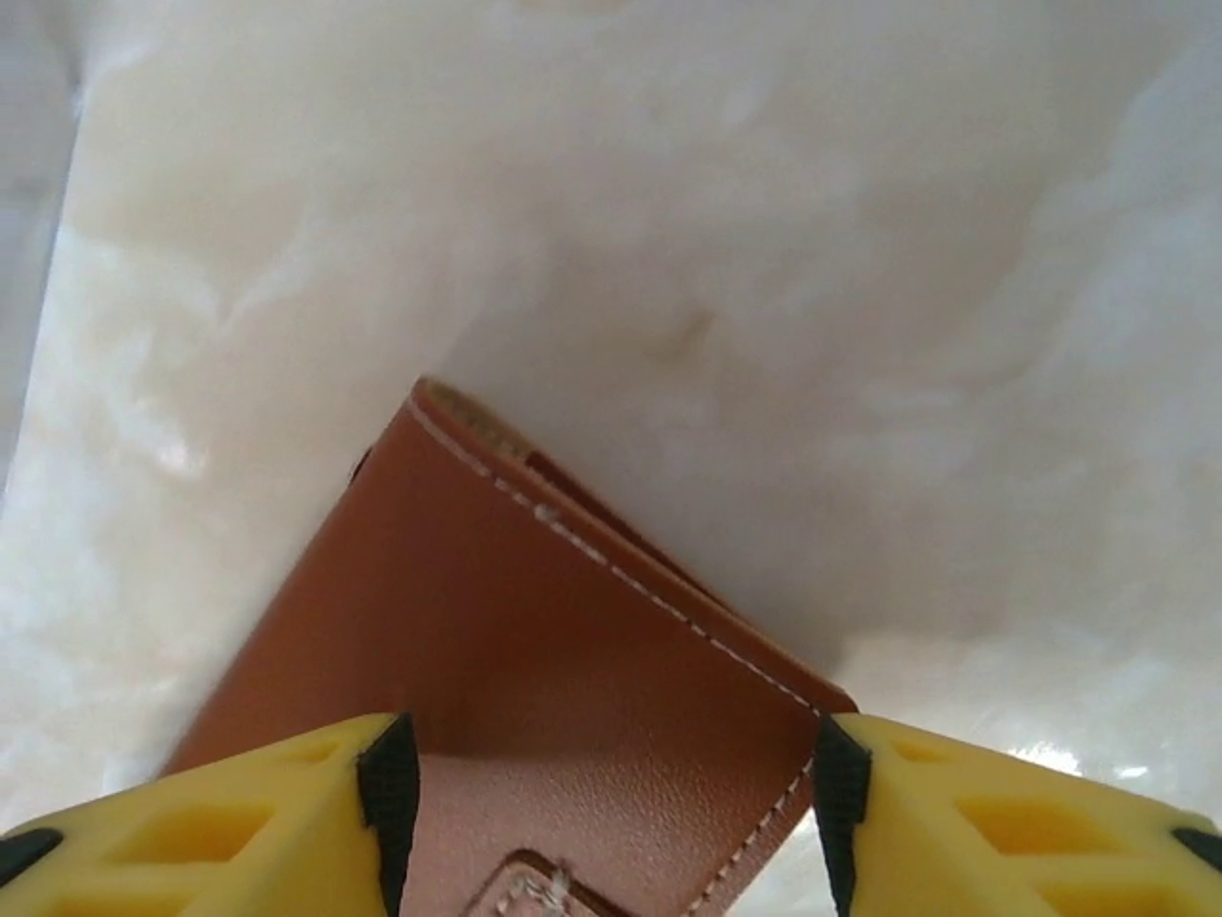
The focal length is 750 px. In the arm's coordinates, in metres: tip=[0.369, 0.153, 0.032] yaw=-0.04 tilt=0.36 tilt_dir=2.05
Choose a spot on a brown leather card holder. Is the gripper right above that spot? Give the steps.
Brown leather card holder: at (554, 612)
Spot straight below the gripper: (627, 719)
Offset right in the image ≈ -0.010 m
Offset up in the image ≈ 0.015 m
Image right, in the arm's axes = (cos(yaw), sin(yaw)) = (cos(-0.04), sin(-0.04)) = (0.999, -0.040)
Image up, in the arm's axes = (-sin(yaw), cos(yaw)) = (0.040, 0.999)
Move = offset right × image right + offset up × image up = -0.010 × (0.999, -0.040) + 0.015 × (0.040, 0.999) = (-0.009, 0.015) m
Target = tip + move = (0.369, 0.153) + (-0.009, 0.015) = (0.360, 0.168) m
Distance to move = √((-0.009)² + 0.015²) = 0.017 m
Lined up (within 0.02 m)? 0.017 < 0.02, so yes
